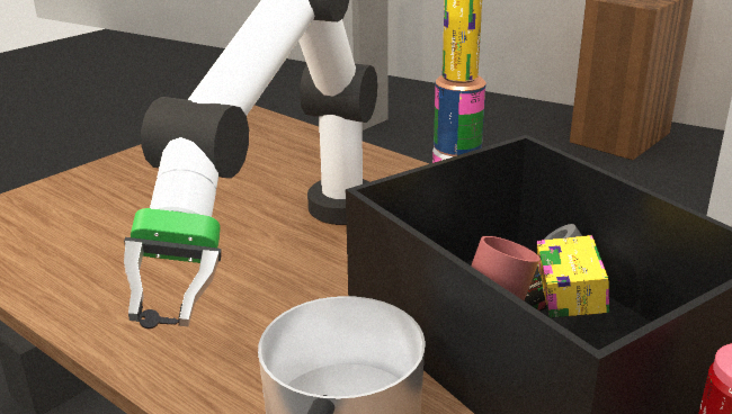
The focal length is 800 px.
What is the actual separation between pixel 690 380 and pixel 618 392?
0.127m

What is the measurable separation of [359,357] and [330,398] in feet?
0.598

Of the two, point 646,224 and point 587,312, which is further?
point 646,224

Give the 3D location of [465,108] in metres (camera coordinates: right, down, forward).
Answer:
(0.144, -0.143, 1.156)

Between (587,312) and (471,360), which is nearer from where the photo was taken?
(471,360)

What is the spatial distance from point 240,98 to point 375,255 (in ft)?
0.791

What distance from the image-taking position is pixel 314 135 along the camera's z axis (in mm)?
1562

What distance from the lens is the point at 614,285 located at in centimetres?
103.6

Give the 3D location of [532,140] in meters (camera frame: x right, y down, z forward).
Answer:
(0.229, -0.093, 1.098)

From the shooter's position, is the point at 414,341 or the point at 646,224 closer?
the point at 414,341

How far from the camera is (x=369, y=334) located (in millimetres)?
911

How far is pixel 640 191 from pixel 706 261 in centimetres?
11.4

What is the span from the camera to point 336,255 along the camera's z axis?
1.160 meters

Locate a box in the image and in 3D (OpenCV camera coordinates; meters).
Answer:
(572, 277), at (0.231, 0.079, 0.887)

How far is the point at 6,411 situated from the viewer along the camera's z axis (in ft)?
7.195

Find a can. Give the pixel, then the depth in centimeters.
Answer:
(458, 116), 116.2 centimeters

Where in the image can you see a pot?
[341,365]

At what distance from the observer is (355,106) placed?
1151 mm

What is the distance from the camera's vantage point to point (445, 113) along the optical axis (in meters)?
1.169

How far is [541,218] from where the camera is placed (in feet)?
3.681
